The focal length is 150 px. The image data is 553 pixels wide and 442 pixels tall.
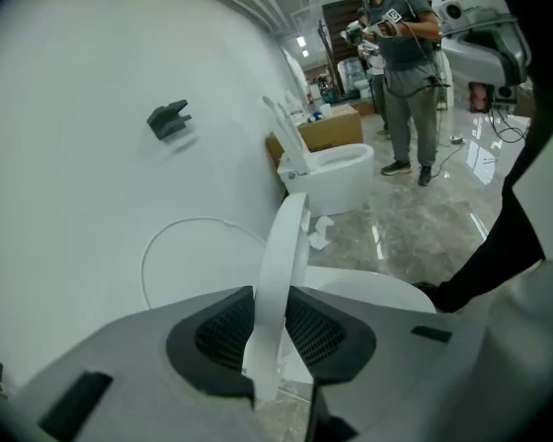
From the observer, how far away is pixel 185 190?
56.9 cm

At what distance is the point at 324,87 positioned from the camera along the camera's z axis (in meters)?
3.964

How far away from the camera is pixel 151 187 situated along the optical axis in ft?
1.438

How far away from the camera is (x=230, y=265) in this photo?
0.364 m

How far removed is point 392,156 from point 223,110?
176.0 cm

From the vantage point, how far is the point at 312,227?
1199 mm

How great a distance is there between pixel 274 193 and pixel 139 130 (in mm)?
1057

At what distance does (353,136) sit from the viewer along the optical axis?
1.041 metres

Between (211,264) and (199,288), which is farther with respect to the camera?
(211,264)

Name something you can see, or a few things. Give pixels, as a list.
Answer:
- thin white plastic toilet seat [282,250]

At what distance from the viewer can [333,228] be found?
3.634ft

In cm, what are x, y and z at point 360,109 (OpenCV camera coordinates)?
(197.3, -254.4, 268.2)

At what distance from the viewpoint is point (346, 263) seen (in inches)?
35.25

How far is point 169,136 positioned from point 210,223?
496 millimetres

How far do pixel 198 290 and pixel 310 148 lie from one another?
4.100ft

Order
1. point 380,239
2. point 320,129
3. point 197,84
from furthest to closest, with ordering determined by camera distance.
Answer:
point 320,129, point 380,239, point 197,84

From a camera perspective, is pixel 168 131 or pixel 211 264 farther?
pixel 168 131

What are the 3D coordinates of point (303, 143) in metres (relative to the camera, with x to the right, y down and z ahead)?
(0.219, -0.611, 1.088)
